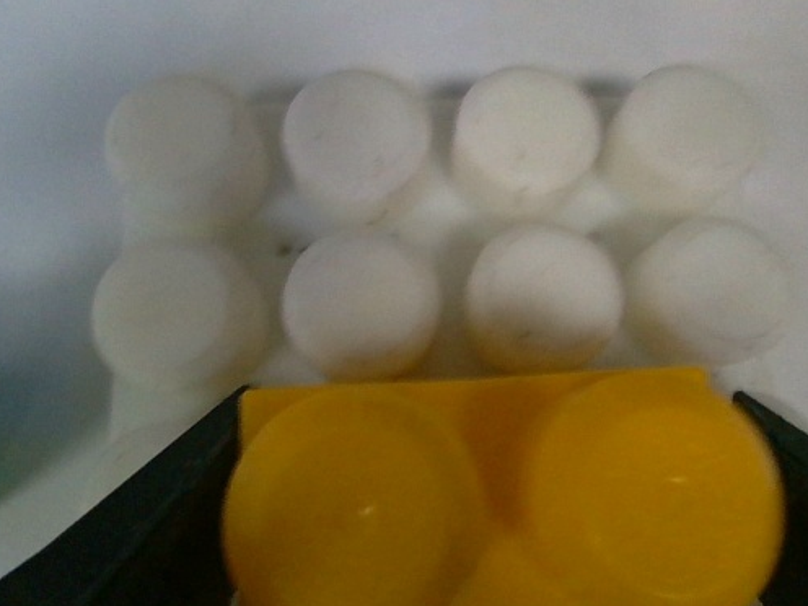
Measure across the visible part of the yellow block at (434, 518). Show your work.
Actual size ≈ 6.1 cm
Edges: (224, 529), (782, 500)
Size in the image = √((782 - 224)² + (529 - 500)²) = 559 px
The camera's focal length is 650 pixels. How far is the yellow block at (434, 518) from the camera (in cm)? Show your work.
Distance = focal length × actual size / size in the image = 650 × 6.1 / 559 = 7.1 cm
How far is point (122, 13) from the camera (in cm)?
14.8
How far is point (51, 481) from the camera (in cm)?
11.8
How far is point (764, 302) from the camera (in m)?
0.110
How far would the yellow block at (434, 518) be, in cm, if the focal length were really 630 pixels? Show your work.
Distance = focal length × actual size / size in the image = 630 × 6.1 / 559 = 6.9 cm
